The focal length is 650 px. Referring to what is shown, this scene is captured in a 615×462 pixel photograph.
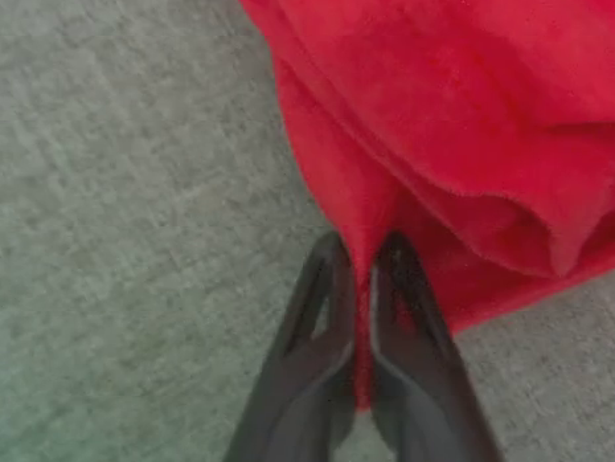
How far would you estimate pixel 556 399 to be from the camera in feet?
0.366

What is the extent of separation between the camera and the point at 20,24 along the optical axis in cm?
10.1

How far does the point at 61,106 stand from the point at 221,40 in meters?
0.026

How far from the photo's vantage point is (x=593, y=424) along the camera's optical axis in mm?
113

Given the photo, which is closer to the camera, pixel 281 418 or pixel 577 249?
pixel 281 418

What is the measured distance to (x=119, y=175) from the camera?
4.00 inches

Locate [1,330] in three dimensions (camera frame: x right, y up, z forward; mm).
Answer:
(-43, -14, 100)

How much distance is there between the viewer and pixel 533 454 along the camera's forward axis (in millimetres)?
111

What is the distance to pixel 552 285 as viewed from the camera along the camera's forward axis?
0.348 ft

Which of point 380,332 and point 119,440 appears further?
point 119,440

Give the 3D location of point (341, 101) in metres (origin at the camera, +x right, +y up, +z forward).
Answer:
(0.005, 0.020, 0.098)

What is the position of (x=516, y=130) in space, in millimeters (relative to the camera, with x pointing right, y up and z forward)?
(32, 15, 96)

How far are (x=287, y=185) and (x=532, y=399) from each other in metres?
0.055

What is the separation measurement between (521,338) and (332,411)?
0.049 m

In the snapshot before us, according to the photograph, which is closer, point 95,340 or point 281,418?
point 281,418

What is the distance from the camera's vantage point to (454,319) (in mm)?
103

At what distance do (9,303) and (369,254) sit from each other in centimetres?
5.2

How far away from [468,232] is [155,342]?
50 millimetres

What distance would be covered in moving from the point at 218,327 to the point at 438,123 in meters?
0.045

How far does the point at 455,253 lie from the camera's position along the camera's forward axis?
10.5 cm

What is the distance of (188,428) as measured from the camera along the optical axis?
10.3 centimetres
